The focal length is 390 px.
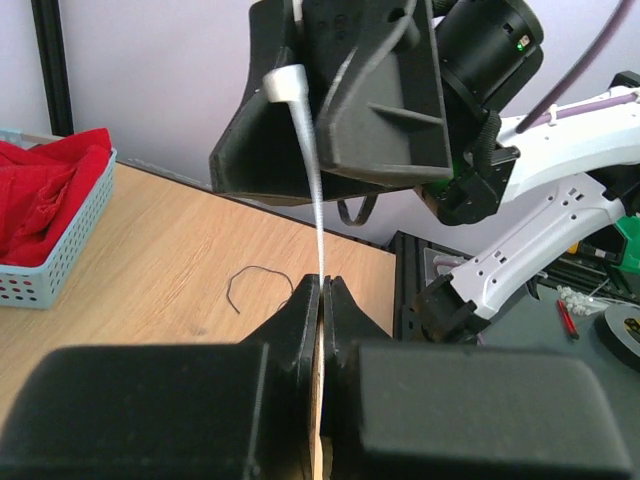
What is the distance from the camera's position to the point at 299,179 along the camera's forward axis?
171mm

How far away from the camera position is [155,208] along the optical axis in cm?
68.8

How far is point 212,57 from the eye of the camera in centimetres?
68.0

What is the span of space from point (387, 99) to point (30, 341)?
50.7cm

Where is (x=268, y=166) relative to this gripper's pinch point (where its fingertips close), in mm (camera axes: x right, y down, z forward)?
(-14, -47, 1)

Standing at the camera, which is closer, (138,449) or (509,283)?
(138,449)

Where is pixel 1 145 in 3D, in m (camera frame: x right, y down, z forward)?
(-0.492, -0.147, 0.597)

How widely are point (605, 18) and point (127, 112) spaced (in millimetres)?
817

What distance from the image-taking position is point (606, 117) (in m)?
0.32

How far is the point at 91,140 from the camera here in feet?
1.99

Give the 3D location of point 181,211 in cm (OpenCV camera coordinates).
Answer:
(-24.9, -5.3, 70.0)

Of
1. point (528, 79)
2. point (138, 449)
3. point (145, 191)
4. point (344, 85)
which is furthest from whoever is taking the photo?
point (145, 191)

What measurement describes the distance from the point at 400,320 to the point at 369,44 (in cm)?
54.2

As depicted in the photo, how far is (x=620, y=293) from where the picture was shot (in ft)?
2.97

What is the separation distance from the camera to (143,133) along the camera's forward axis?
0.79m

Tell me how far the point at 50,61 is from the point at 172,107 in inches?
8.90

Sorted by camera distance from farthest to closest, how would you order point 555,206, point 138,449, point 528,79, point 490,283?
point 490,283 → point 555,206 → point 528,79 → point 138,449

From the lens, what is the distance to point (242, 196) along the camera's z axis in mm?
142

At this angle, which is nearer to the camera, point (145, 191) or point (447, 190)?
point (447, 190)

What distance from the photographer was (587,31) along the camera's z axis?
21.96 inches

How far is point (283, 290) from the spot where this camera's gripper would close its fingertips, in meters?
0.48

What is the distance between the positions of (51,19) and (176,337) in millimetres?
602

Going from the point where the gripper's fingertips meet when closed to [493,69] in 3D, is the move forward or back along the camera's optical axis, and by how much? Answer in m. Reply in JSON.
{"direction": "forward", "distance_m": 0.082}

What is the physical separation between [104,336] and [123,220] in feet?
0.75

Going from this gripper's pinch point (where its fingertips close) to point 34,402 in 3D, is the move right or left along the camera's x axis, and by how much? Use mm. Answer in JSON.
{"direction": "left", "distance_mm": 17}

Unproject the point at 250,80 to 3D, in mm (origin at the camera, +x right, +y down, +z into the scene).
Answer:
(-29, -68, 164)
